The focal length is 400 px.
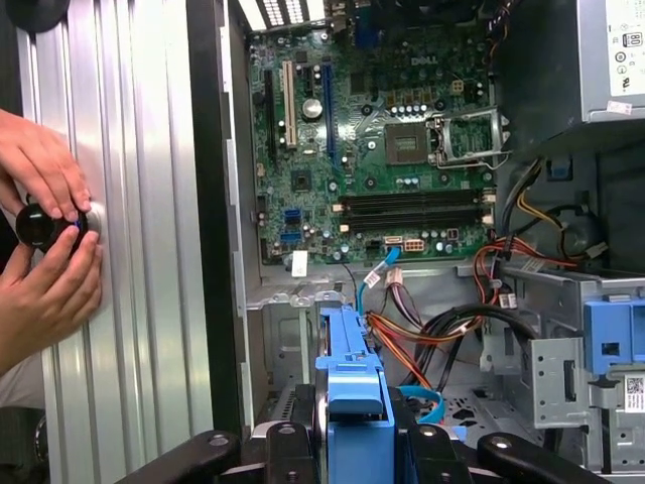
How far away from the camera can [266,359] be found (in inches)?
17.15

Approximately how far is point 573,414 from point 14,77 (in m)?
0.635

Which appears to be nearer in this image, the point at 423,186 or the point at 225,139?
the point at 225,139

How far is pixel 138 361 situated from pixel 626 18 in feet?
1.753

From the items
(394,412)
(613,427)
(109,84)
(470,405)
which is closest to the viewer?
(394,412)

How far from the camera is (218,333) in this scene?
0.266m

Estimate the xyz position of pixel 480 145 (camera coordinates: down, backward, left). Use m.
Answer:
(-0.103, -0.401, -0.159)

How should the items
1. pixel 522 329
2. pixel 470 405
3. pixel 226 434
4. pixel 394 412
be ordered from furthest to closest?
pixel 470 405 > pixel 522 329 > pixel 394 412 > pixel 226 434

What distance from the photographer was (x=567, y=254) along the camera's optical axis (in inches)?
15.85

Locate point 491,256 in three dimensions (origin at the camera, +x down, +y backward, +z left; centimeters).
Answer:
(0.9, -40.3, -17.1)

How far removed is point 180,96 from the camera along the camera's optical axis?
1.445 ft

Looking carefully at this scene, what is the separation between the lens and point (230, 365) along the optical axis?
0.266 metres

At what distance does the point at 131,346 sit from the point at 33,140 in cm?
24.0

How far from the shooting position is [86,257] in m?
0.423

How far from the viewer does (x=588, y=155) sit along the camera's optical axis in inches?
15.66

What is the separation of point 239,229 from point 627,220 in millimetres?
352

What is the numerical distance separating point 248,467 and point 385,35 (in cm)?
41.7

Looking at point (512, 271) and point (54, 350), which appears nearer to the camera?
point (512, 271)

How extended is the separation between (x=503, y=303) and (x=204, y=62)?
1.069ft

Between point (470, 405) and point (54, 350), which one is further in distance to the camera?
point (54, 350)

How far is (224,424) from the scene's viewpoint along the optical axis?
0.267 metres

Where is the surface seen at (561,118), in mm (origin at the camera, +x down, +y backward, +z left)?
(-93, -285, -173)

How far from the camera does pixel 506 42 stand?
0.370 m
